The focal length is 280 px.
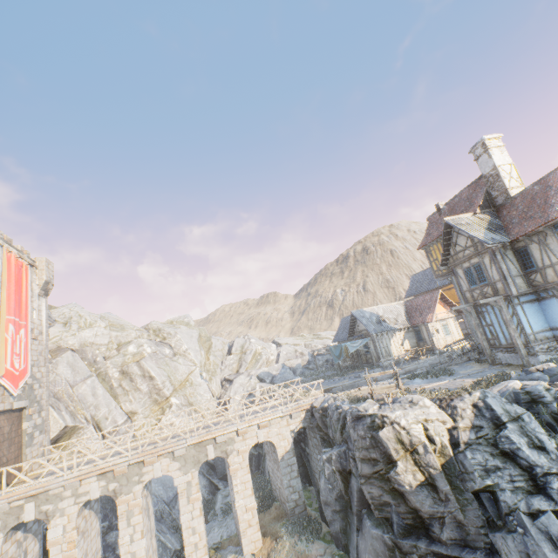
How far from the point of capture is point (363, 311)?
3253 cm

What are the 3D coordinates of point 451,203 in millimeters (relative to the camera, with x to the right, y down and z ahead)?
(14668, -6424, 23766)

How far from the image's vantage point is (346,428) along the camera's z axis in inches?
583

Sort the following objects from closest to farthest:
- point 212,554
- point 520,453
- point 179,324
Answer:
point 520,453 → point 212,554 → point 179,324

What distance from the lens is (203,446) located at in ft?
54.7

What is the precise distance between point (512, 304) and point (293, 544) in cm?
1821

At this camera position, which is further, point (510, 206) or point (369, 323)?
point (369, 323)

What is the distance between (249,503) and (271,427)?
4159 millimetres

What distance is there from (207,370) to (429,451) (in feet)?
102

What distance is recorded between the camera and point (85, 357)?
2888 cm

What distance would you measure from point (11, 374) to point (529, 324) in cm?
3011

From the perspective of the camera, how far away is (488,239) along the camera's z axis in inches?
653

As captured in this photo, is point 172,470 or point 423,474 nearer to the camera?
point 423,474

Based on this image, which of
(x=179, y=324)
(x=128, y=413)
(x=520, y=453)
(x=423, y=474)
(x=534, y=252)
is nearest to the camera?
(x=520, y=453)

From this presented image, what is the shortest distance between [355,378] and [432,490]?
14.9 meters

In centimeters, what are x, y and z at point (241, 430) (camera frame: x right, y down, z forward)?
(-235, 938, 1730)

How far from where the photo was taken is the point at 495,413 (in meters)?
10.7

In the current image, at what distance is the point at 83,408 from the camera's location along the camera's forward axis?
24297 mm

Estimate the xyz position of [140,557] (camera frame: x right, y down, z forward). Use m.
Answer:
(-7.14, 14.40, 14.42)

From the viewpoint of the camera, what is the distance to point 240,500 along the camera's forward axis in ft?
53.6

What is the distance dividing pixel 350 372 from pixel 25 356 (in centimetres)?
2748

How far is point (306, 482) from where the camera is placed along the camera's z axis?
69.9ft

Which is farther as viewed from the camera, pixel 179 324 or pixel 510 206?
pixel 179 324
